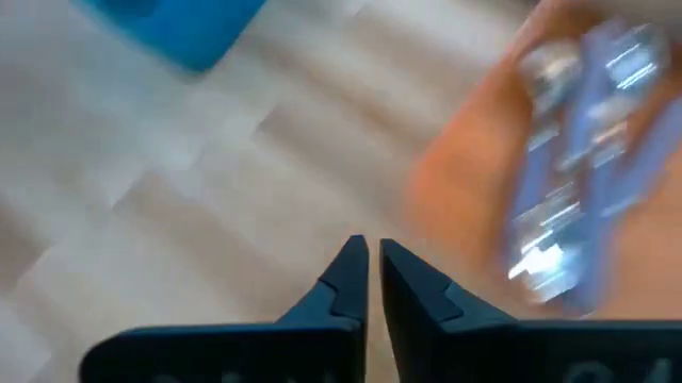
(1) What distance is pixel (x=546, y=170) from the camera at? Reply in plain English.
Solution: Along the camera's viewing axis, pixel (x=546, y=170) is 21.4 cm out.
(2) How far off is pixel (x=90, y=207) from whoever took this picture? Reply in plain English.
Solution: From where the picture was taken, pixel (x=90, y=207) is about 22.6 cm away.
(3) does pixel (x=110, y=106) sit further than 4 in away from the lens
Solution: yes
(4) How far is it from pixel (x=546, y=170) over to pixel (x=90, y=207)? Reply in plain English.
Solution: Straight-line distance, pixel (x=546, y=170) to pixel (x=90, y=207): 29.5 cm.
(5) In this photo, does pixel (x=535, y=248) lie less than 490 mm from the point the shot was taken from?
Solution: yes
